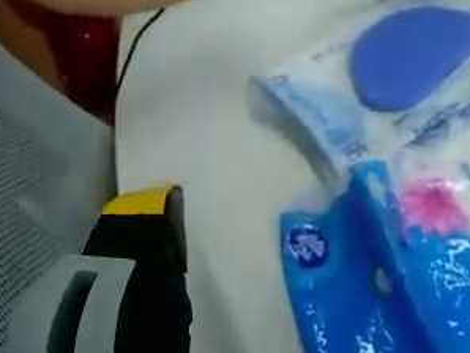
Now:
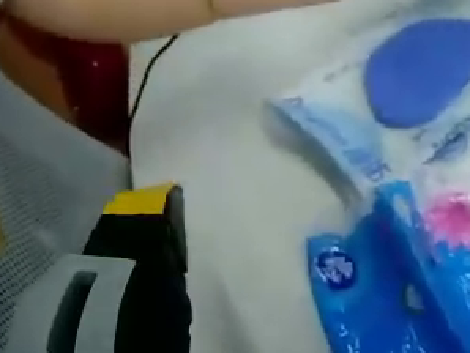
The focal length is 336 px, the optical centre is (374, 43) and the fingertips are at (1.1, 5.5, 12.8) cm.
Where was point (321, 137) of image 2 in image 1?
[303, 115]
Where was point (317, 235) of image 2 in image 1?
[291, 211]
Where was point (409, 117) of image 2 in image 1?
[392, 101]
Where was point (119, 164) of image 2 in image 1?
[103, 134]
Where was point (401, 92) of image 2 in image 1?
[386, 75]
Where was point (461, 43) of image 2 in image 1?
[449, 32]
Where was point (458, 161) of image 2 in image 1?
[438, 147]
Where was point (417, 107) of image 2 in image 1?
[400, 92]
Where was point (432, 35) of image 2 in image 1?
[421, 22]
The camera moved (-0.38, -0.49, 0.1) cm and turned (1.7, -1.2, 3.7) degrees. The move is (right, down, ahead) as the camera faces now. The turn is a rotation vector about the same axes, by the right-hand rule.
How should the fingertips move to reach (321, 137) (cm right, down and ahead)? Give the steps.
Match in image 1: (303, 115)
Lens distortion: small
Corrected for the turn = (303, 115) rotated by (-1.7, 1.2, -3.7) degrees = (315, 129)
Disparity in y = 129 − 137 = -8 px, too small to triangulate
Depth ≈ 18.4 cm
Right of the camera ≈ -3.0 cm
Down from the camera ≈ 5.4 cm
Offset = (right, down, depth) − fingertips = (-3.0, 5.4, 18.4) − (1.1, 5.5, 12.8) = (-4.1, -0.1, 5.6) cm
Is that point where the fingertips would close? no
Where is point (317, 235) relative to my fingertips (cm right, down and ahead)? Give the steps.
Match in image 1: (291, 211)
Lens distortion: too large to triangulate
Depth ≈ 14.4 cm
Right of the camera ≈ -2.8 cm
Down from the camera ≈ 9.5 cm
Offset = (right, down, depth) − fingertips = (-2.8, 9.5, 14.4) − (1.1, 5.5, 12.8) = (-3.9, 4.0, 1.6) cm
Is that point where the fingertips would close? no
